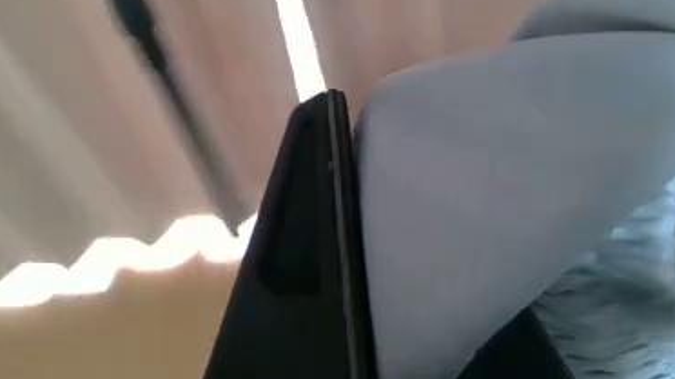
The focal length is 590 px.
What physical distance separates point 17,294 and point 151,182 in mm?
511

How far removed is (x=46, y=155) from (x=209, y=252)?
42.4 cm

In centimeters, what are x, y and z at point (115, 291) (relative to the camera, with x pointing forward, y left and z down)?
(128.4, 48.6, 22.1)

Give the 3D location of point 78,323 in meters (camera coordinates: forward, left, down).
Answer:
(1.257, 0.553, 0.286)

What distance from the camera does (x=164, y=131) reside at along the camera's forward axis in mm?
910

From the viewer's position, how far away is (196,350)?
3.872 feet

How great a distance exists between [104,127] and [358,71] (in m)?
0.40

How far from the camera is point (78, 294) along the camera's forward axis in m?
1.29

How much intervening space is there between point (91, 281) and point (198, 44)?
719 mm

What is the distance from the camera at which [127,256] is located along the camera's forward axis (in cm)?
120.8

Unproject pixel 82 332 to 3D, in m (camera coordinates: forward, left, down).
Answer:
(1.244, 0.539, 0.302)

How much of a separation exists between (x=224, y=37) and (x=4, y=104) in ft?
1.11

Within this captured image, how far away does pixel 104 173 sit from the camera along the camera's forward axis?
97.2 centimetres

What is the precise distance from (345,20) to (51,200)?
622 mm

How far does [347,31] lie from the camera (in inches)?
31.28

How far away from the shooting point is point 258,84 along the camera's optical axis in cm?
84.8

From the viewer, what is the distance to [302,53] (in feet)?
2.65

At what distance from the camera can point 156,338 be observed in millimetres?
1215
